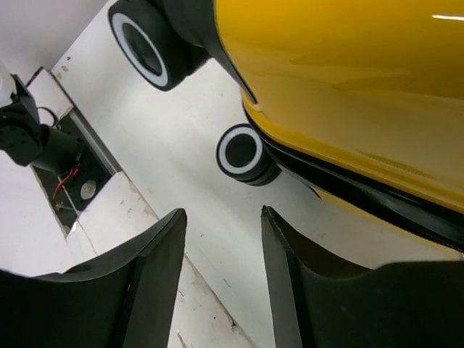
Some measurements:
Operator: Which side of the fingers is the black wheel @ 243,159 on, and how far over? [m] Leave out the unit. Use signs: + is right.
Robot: 0.015
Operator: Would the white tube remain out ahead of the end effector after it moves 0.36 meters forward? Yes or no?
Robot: no
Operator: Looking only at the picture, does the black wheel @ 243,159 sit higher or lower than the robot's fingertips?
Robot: higher
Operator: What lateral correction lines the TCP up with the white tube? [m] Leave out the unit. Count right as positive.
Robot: -0.252
